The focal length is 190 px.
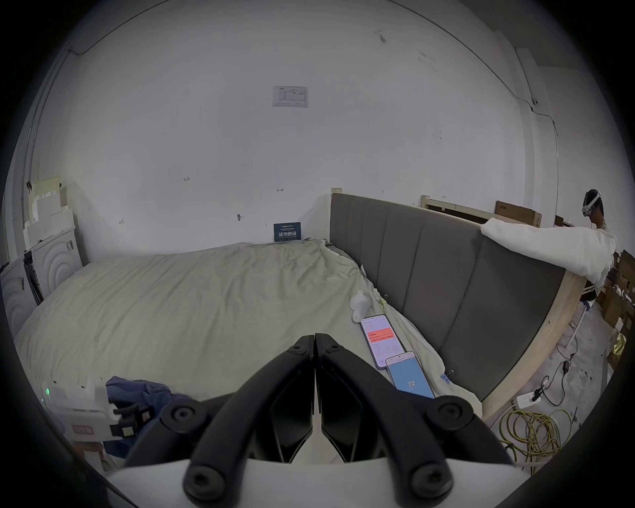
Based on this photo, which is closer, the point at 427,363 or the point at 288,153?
the point at 427,363

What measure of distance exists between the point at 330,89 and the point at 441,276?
1.299 m

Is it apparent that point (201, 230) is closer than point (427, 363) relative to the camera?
No

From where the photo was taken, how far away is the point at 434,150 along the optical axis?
124.5 cm

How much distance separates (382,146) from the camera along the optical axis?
1.152 meters

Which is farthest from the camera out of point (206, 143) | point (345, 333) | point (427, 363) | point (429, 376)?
point (206, 143)

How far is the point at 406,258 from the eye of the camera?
17.98 inches

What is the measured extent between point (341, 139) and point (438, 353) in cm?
123.8

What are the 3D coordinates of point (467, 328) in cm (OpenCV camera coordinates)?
(28.1, 13.9, 26.0)

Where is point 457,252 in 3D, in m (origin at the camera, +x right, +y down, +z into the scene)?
(0.269, -0.005, 0.299)

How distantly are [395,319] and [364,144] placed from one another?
45.37 inches

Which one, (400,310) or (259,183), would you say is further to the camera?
(259,183)

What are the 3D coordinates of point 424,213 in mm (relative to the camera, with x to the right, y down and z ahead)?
(255, -99, 396)

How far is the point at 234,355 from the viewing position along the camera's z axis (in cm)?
37.3

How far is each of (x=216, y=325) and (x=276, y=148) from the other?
1018 mm

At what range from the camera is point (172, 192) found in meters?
0.929

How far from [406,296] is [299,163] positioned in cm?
98.7

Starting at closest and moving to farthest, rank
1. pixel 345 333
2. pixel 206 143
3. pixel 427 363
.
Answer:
pixel 427 363 < pixel 345 333 < pixel 206 143

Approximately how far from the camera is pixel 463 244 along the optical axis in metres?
0.283

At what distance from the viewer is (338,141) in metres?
1.081

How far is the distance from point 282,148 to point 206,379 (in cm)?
117.3

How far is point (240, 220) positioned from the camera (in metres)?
1.115

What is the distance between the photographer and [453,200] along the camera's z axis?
1.465 meters
